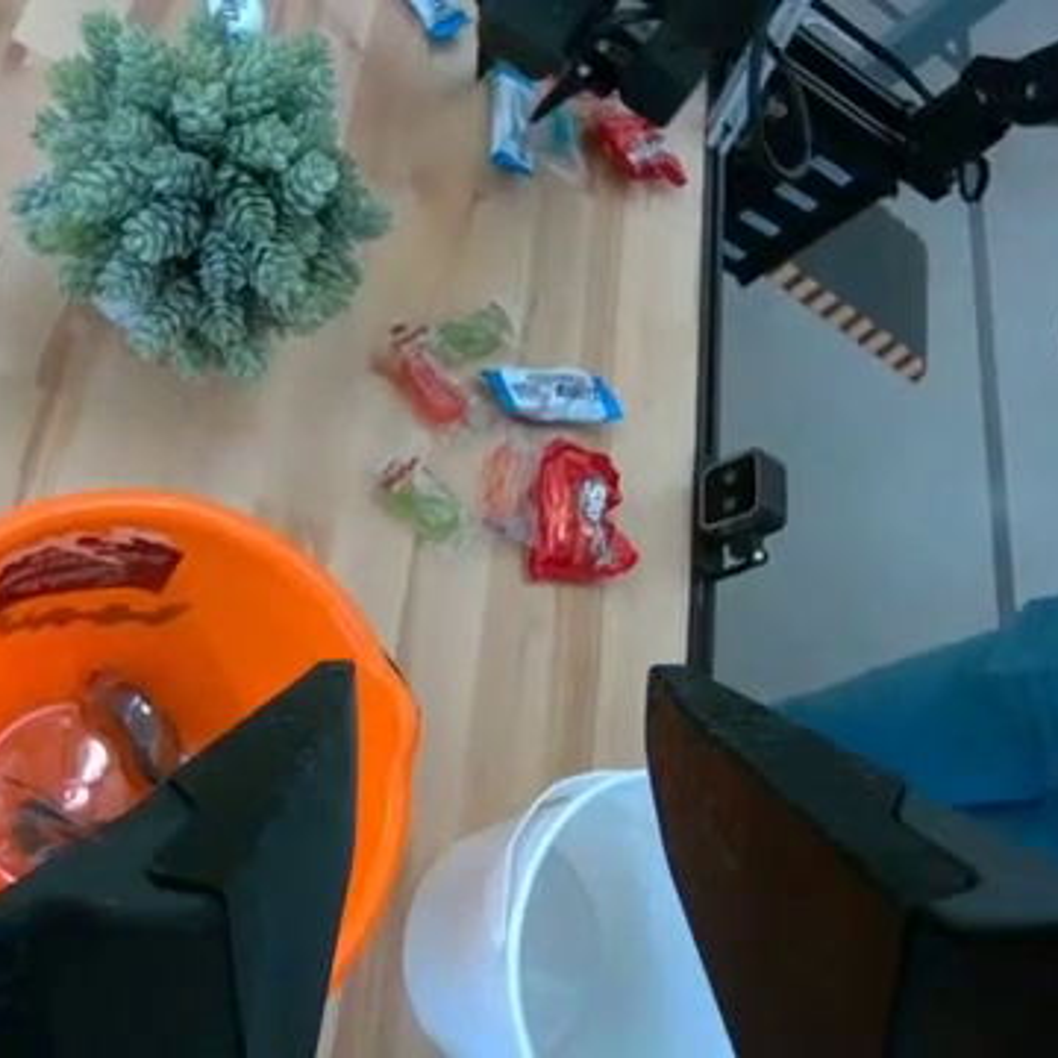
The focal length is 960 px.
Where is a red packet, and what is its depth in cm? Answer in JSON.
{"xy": [583, 553], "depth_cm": 53.0}
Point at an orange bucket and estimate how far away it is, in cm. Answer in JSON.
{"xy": [139, 586], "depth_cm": 33.6}
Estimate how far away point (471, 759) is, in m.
0.476
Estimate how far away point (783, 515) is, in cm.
55.8
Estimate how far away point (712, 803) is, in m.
0.087
